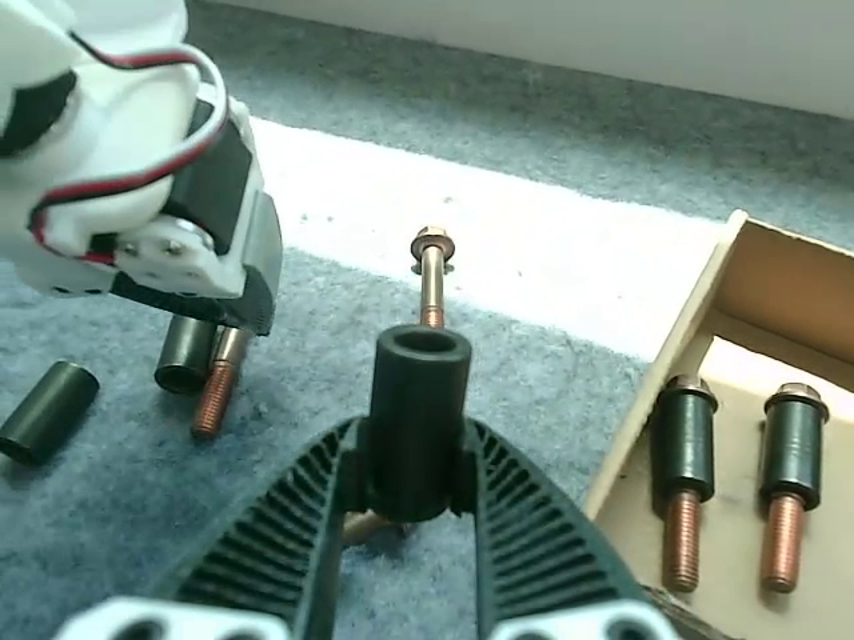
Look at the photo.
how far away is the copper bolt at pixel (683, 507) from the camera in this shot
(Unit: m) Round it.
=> Approximately 0.19 m
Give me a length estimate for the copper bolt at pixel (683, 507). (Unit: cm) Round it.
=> Approximately 3 cm
